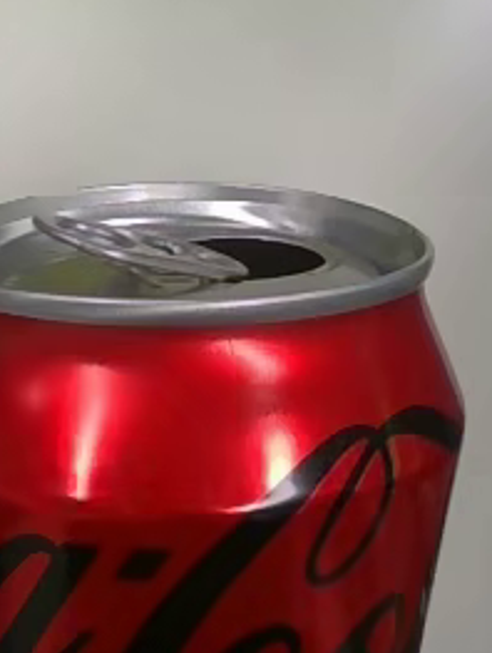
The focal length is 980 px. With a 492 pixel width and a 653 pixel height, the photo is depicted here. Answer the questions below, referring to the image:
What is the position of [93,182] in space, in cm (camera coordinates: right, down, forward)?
(-7.4, -6.9, 46.9)

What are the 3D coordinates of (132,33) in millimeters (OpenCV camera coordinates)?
(-57, -146, 491)

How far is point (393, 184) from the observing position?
501mm

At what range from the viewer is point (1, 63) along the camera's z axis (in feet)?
1.552

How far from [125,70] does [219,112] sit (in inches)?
2.01

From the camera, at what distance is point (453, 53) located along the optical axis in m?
0.526

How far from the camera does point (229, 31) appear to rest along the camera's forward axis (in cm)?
50.2

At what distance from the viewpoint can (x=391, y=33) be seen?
0.521m

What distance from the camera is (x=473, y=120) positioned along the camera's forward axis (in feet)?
1.704

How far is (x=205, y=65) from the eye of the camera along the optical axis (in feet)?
1.624

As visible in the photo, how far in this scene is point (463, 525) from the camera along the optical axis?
46.9 centimetres

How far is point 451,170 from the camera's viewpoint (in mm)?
510

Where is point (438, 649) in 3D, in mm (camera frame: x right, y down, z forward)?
(89, 150, 452)
